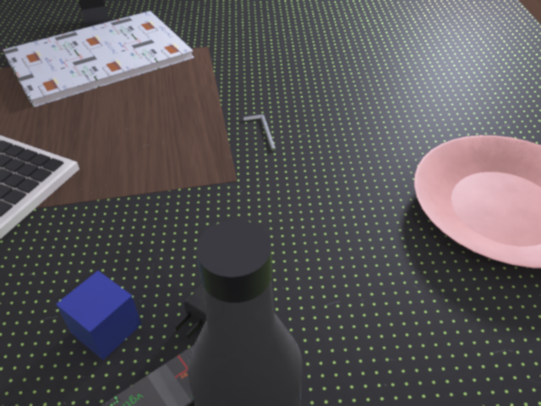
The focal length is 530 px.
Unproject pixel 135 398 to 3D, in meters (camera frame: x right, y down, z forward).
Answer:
(-0.092, 0.134, 0.360)

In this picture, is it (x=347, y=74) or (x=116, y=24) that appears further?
(x=116, y=24)

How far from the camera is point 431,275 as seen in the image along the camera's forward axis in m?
0.487

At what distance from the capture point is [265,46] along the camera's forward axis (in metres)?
0.804

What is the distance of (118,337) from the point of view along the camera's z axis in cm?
43.4

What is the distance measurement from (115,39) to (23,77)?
0.491 feet

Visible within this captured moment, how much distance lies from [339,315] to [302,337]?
0.040 meters

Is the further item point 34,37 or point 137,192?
point 34,37

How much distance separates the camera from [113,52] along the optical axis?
770 millimetres

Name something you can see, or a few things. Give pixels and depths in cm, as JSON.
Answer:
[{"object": "book", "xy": [95, 57], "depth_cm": 76.2}, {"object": "hex key", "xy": [265, 127], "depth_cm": 64.9}, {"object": "cube", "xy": [93, 12], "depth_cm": 82.5}, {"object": "block", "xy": [100, 314], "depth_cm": 41.2}]

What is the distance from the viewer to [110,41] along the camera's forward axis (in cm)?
79.5

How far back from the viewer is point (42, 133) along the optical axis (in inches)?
25.66

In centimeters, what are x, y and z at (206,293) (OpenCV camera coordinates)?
(-2.7, 3.8, 21.9)

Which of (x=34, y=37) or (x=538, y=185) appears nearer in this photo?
(x=538, y=185)

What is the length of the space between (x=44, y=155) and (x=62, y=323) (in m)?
0.223

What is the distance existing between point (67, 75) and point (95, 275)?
39.5 cm

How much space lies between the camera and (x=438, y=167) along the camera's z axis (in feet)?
1.878

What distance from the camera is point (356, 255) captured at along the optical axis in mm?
505
